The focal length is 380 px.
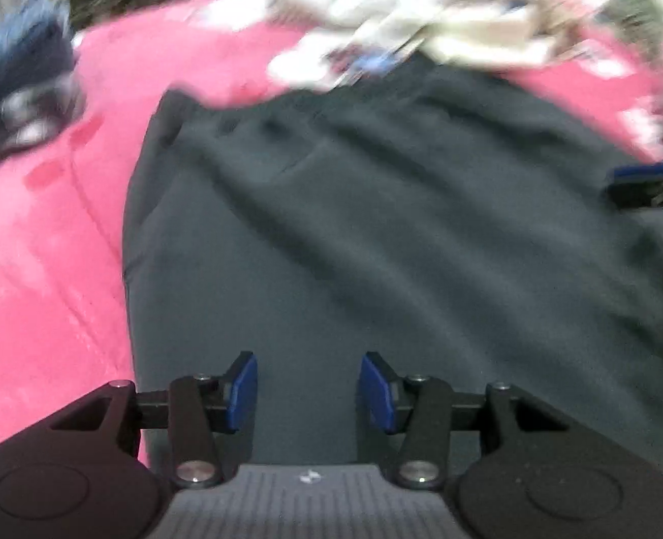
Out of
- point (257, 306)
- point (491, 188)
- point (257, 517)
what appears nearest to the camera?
point (257, 517)

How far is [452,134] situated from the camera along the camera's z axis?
27.1 centimetres

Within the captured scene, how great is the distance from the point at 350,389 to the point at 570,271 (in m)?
0.153

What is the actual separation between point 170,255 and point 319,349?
10.3 cm

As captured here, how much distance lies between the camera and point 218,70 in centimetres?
37.1

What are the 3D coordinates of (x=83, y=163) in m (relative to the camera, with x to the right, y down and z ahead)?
(-0.213, -0.093, 0.268)

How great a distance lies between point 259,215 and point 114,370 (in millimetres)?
121

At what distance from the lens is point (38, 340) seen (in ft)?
0.574

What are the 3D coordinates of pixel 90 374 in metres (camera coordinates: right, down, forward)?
(-0.129, 0.056, 0.168)

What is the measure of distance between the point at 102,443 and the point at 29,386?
0.536 feet

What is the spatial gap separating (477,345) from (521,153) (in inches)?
7.19

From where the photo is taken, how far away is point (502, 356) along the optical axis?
0.171m

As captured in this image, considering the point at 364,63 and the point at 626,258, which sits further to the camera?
the point at 364,63

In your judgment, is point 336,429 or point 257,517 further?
point 336,429

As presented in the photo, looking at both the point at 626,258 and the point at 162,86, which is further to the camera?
the point at 162,86

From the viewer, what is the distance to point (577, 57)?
0.549 meters

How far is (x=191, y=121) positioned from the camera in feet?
0.874

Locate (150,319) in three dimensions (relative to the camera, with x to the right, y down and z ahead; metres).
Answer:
(-0.095, 0.027, 0.183)

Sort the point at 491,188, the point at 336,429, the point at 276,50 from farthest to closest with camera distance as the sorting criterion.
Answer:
the point at 276,50
the point at 491,188
the point at 336,429

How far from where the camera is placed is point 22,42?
230 millimetres

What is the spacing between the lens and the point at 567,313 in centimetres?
18.4

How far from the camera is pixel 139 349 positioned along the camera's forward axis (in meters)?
0.173

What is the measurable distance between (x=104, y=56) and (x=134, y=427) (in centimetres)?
55.6
